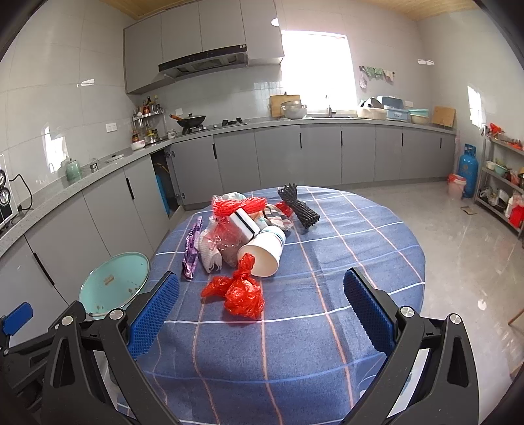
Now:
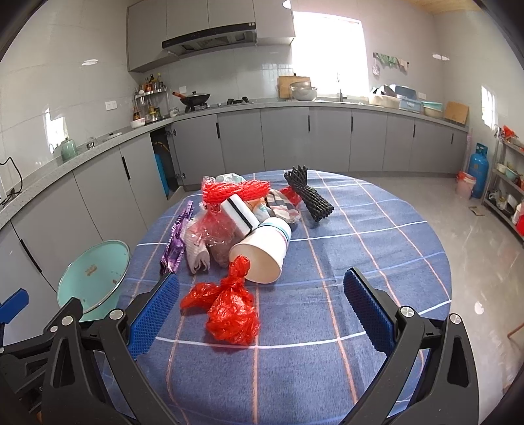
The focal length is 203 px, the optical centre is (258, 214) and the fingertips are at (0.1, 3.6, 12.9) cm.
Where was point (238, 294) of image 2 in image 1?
[247, 280]
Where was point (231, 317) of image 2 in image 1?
[243, 295]
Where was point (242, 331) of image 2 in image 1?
[252, 306]
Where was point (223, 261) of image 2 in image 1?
[232, 262]
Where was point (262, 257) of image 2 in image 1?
[263, 255]
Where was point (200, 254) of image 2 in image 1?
[214, 256]
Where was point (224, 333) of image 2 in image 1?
[238, 308]
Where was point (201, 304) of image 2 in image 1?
[218, 292]
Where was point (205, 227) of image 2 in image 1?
[217, 235]
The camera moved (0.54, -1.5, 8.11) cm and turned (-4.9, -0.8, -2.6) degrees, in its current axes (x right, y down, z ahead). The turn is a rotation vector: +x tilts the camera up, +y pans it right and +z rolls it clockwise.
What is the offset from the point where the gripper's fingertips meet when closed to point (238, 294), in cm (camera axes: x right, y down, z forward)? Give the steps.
Same point in image 1: (247, 280)
Lens distortion: small
With the camera's turn undone = (247, 280) rotated by (4.9, 0.8, 2.6) degrees = (248, 261)
Disparity in y = 261 − 294 = -33 px
Pixels from centre = 261 − 214 = 47 px
Depth = (focal length × move down − pixels from centre × move ahead) / disparity = (203 × (-1.5) − 47 × 8.11) / (-33) = (-304.5 − 381.17) / (-33) = -685.67 / (-33) = 20.8 cm
Right of the camera ≈ -2.2 cm
Down from the camera ≈ 8.6 cm
From the fingertips = (right, down, depth) − fingertips = (-2.2, 8.6, 20.8) − (0.1, 3.6, 12.9) = (-2.3, 5.0, 7.9) cm
Would closing now pinch that exact spot? no
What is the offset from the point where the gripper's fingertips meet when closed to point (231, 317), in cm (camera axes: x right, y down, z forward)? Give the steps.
Same point in image 1: (243, 295)
Lens distortion: too large to triangulate
Estimated depth ≈ 17.0 cm
Right of the camera ≈ -2.6 cm
Down from the camera ≈ 9.5 cm
From the fingertips = (right, down, depth) − fingertips = (-2.6, 9.5, 17.0) − (0.1, 3.6, 12.9) = (-2.7, 5.9, 4.1) cm
Would closing now pinch that exact spot? no
